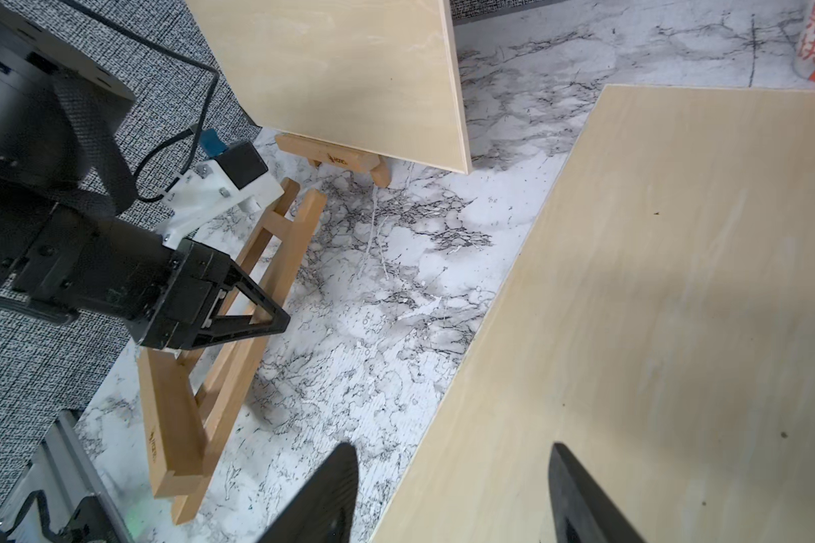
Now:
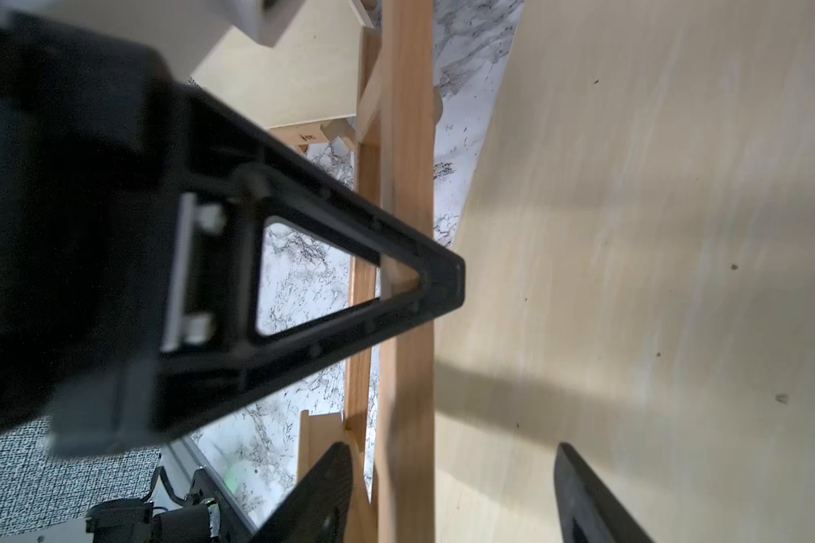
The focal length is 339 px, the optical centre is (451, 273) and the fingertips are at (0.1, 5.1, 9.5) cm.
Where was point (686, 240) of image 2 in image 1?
[738, 392]
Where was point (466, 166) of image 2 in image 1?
[508, 244]
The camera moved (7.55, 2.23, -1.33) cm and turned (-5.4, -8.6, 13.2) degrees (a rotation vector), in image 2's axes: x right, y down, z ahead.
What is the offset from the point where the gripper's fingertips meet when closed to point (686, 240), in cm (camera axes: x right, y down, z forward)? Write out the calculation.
In image 1: (738, 392)
Lens distortion: small
Corrected for the turn = (738, 392) rotated by (5.4, 8.6, -13.2) degrees = (851, 290)
Shift in x = 851 − 686 = 165 px
Pixels from centre = 851 − 451 = 400 px
Depth = (focal length × move right − pixels from centre × move ahead) ÷ shift = (339 × 7.55 − 400 × (-1.33)) ÷ 165 = (2559.45 − (-532)) ÷ 165 = 3091.45 ÷ 165 = 18.7 cm
Right of the camera = (x − centre x) × depth ÷ focal length = (686 − 451) × 18.7 ÷ 339 = 13.0 cm
Down from the camera = (y − centre y) × depth ÷ focal length = (240 − 273) × 18.7 ÷ 339 = -1.8 cm
From the fingertips = (right, down, depth) − fingertips = (13.0, -1.8, 18.7) − (0.1, 5.1, 9.5) = (12.9, -6.9, 9.2) cm
Would the fingertips close on that exact spot? no
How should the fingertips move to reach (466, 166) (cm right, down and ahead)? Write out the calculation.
In image 1: (508, 244)
Lens distortion: small
Corrected for the turn = (508, 244) rotated by (5.4, 8.6, -13.2) degrees = (550, 191)
Shift in x = 550 − 466 = 84 px
Pixels from centre = 550 − 451 = 99 px
Depth = (focal length × move right − pixels from centre × move ahead) ÷ shift = (339 × 7.55 − 99 × (-1.33)) ÷ 84 = (2559.45 − (-131.67)) ÷ 84 = 2691.12 ÷ 84 = 32.0 cm
Right of the camera ≈ 1.4 cm
Down from the camera ≈ -9.4 cm
From the fingertips = (right, down, depth) − fingertips = (1.4, -9.4, 32.0) − (0.1, 5.1, 9.5) = (1.3, -14.5, 22.5) cm
Would the fingertips close on that exact spot? no
